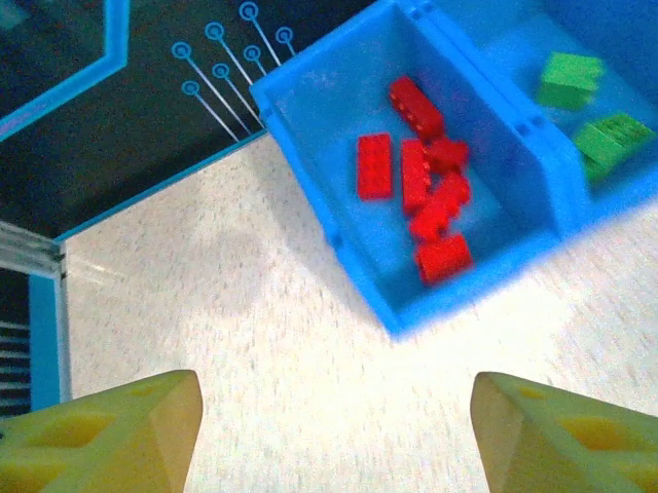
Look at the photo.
Along the tool's pointing axis, how far past the tip is the green lego located at (570, 77), in cm? Leave out the unit.
30.3
For this frame, decide whether the end effector is aligned with the red lego located at (373, 148) to within 2.1 cm. (Y/N)
N
What's the spacing between the jaw tips and the blue tray located at (325, 98), in cm? Leave out the unit.
33.5
